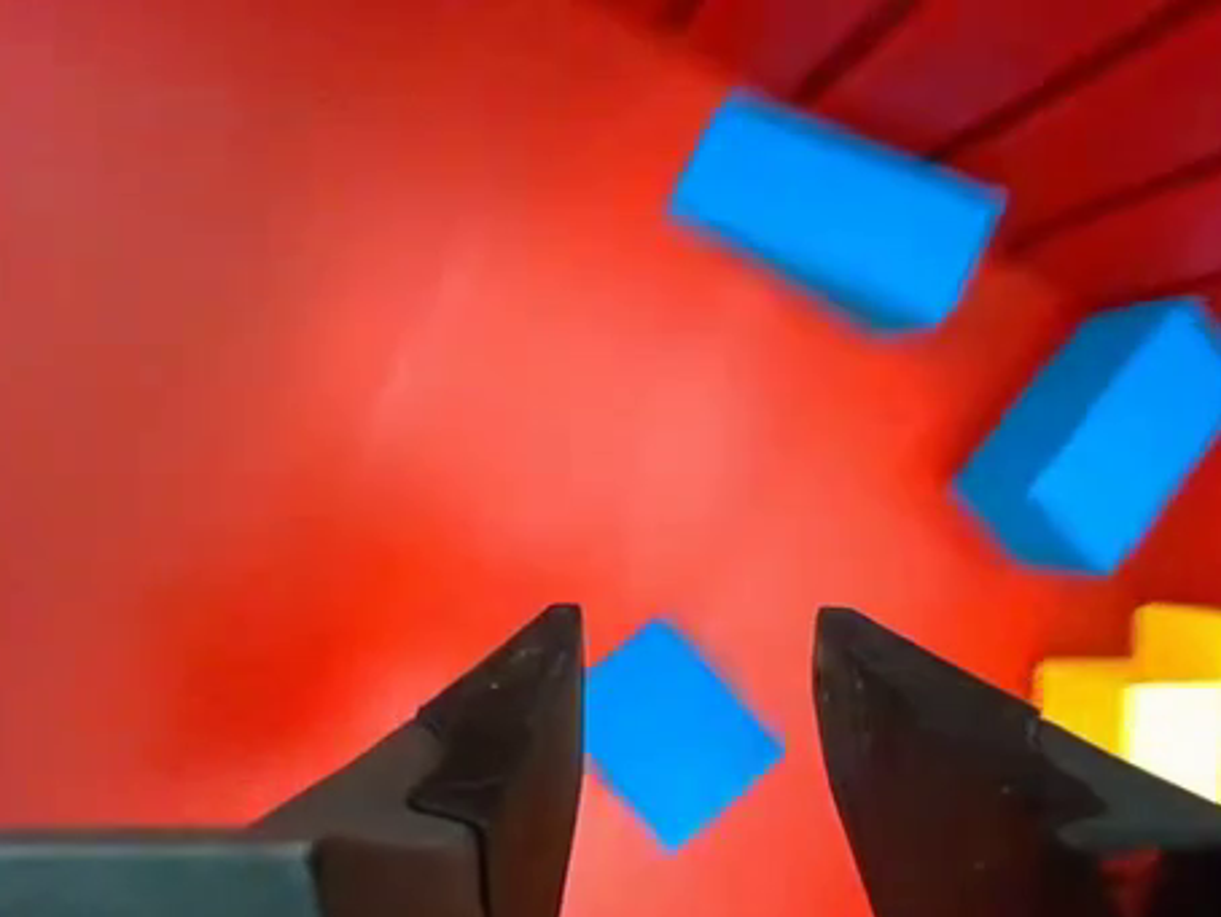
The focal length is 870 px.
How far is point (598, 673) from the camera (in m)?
0.182
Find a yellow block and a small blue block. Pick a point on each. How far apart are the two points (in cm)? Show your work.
Yellow block: pixel (1173, 705), depth ≈ 19.8 cm
Small blue block: pixel (671, 732), depth ≈ 17.6 cm
Difference in the image plane ≈ 11.7 cm
Depth difference = 19.8 - 17.6 = 2.2 cm
Straight-line distance = √(difference in the image plane² + depth difference²) = √(11.7² + 2.2²) = 11.9 cm
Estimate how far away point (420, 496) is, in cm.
18.2
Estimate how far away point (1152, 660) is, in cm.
22.4
